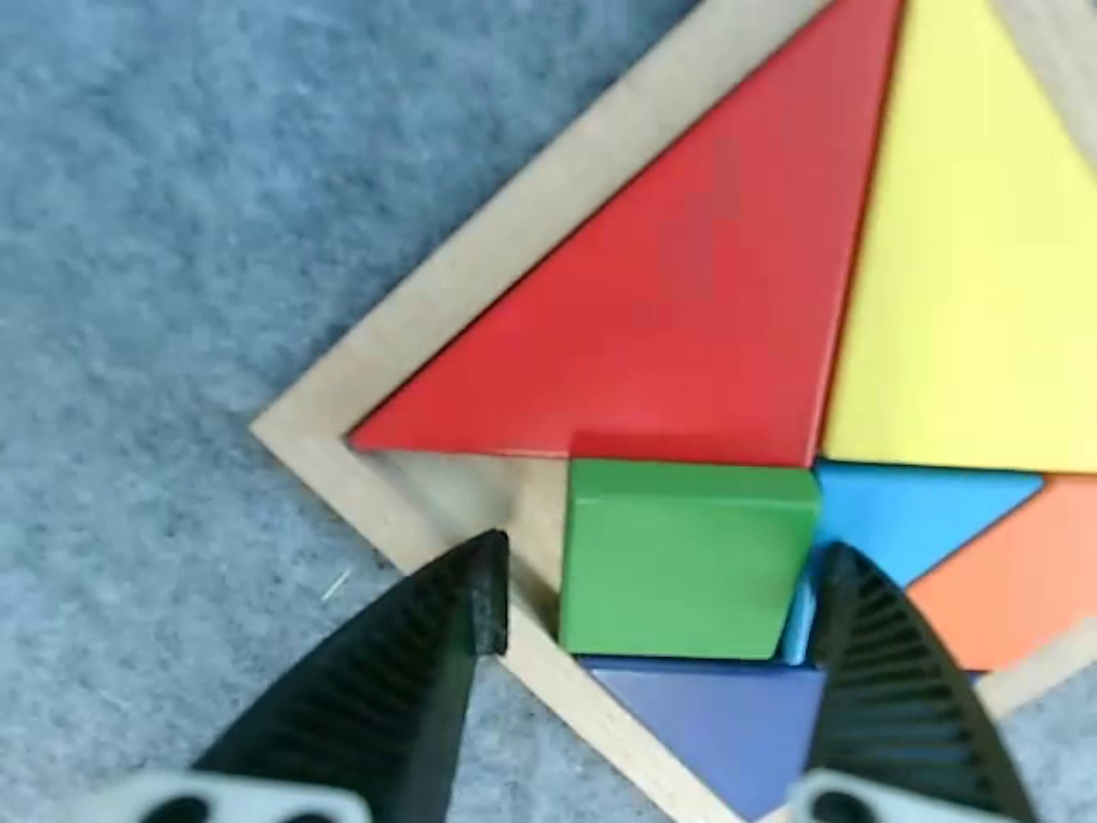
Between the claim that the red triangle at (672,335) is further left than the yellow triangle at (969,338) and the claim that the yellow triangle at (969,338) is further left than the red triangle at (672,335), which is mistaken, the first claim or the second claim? The second claim
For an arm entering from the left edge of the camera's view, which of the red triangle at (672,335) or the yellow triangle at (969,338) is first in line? The red triangle
